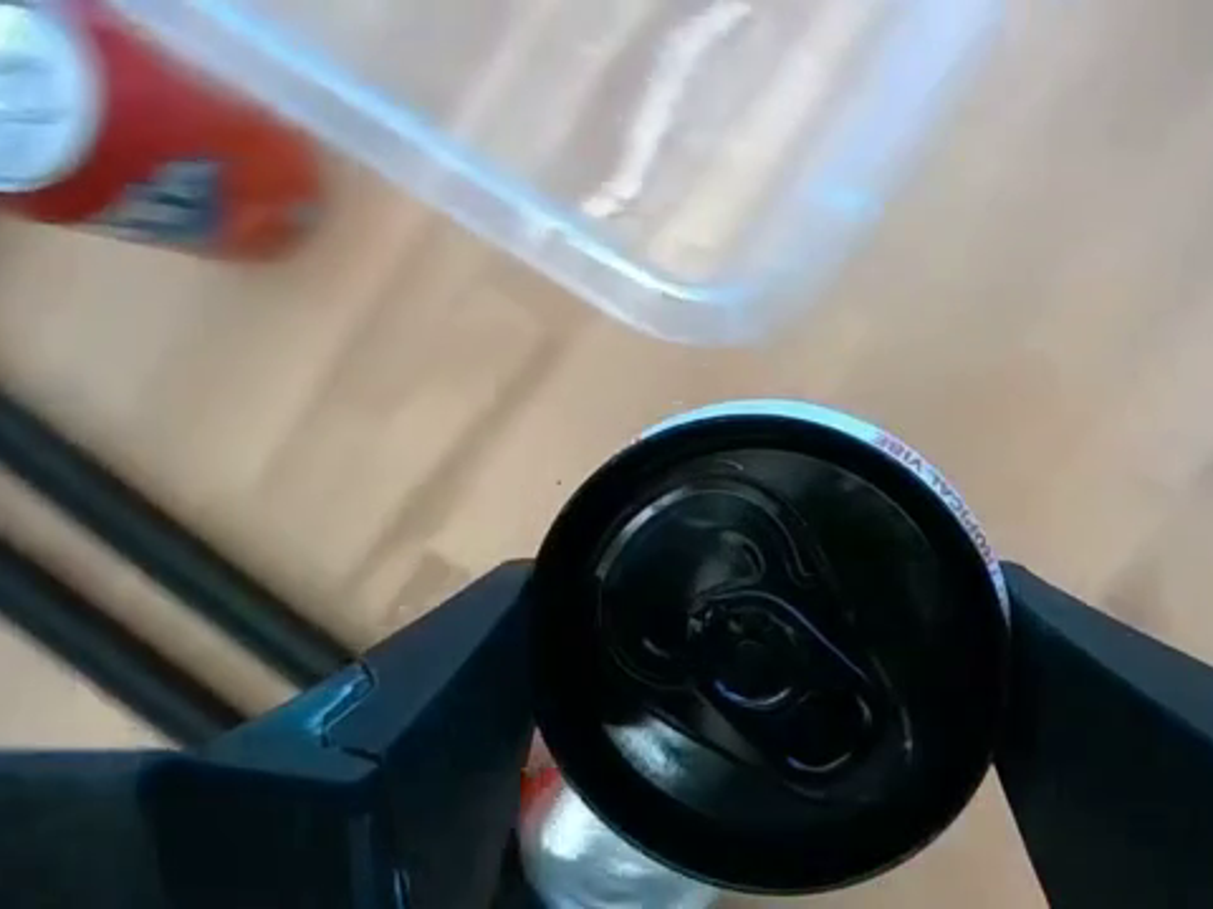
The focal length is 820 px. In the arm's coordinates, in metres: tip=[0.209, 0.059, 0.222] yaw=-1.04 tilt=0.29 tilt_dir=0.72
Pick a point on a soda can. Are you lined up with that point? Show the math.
Soda can: pixel (766, 680)
Going straight down, the gripper lands at: (724, 605)
Offset right in the image ≈ 0.005 m
Offset up in the image ≈ -0.005 m
Image right, in the arm's axes = (cos(yaw), sin(yaw)) = (cos(-1.04), sin(-1.04)) = (0.506, -0.862)
Image up, in the arm's axes = (-sin(yaw), cos(yaw)) = (0.862, 0.506)
Move = offset right × image right + offset up × image up = 0.005 × (0.506, -0.862) + (-0.005) × (0.862, 0.506) = (-0.002, -0.007) m
Goal = tip + move = (0.209, 0.059) + (-0.002, -0.007) = (0.207, 0.052) m
Distance to move = √((-0.002)² + (-0.007)²) = 0.007 m
Lined up (within 0.02 m)? 0.007 < 0.02, so yes
